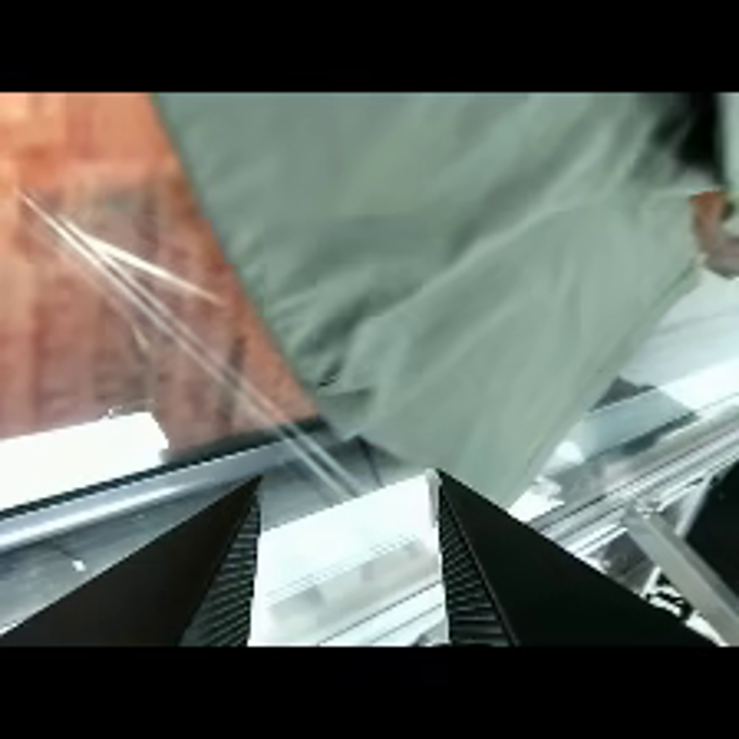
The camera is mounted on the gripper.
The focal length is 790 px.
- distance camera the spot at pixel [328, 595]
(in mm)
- 368 millimeters
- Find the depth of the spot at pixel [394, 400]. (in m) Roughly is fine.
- 0.35 meters
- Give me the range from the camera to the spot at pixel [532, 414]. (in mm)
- 431 millimeters
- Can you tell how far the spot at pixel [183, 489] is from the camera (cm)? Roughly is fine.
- 29 centimeters
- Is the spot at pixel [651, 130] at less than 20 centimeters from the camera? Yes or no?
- no
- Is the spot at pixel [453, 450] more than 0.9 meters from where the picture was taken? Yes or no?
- no
